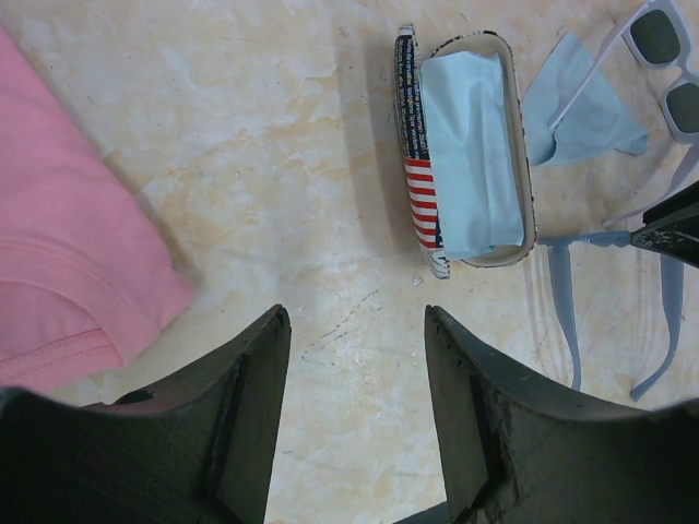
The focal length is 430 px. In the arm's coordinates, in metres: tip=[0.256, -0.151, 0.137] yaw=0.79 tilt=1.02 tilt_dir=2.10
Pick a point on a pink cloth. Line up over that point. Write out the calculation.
Pink cloth: at (91, 288)
Going straight down, the gripper lands at: (282, 310)
Error right in the image ≈ -0.100 m
Error up in the image ≈ 0.012 m
Image right, in the arm's axes = (cos(yaw), sin(yaw)) = (cos(0.79), sin(0.79)) = (0.704, 0.710)
Image up, in the arm's axes = (-sin(yaw), cos(yaw)) = (-0.710, 0.704)
Move = error right × image right + error up × image up = -0.100 × (0.704, 0.710) + 0.012 × (-0.710, 0.704) = (-0.079, -0.063) m
New position = tip + move = (0.256, -0.151) + (-0.079, -0.063) = (0.177, -0.214) m
Distance to move = √((-0.079)² + (-0.063)²) = 0.101 m
Already lined up (within 0.02 m)? 0.101 ≥ 0.02, so no
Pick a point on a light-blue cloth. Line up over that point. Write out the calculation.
Light-blue cloth: at (597, 124)
Going straight down, the gripper lands at: (282, 310)
Error right in the image ≈ 0.274 m
Error up in the image ≈ 0.160 m
Image right, in the arm's axes = (cos(yaw), sin(yaw)) = (cos(0.79), sin(0.79)) = (0.704, 0.710)
Image up, in the arm's axes = (-sin(yaw), cos(yaw)) = (-0.710, 0.704)
Move = error right × image right + error up × image up = 0.274 × (0.704, 0.710) + 0.160 × (-0.710, 0.704) = (0.079, 0.307) m
New position = tip + move = (0.256, -0.151) + (0.079, 0.307) = (0.335, 0.156) m
Distance to move = √(0.079² + 0.307²) = 0.317 m
Already lined up (within 0.02 m)? 0.317 ≥ 0.02, so no
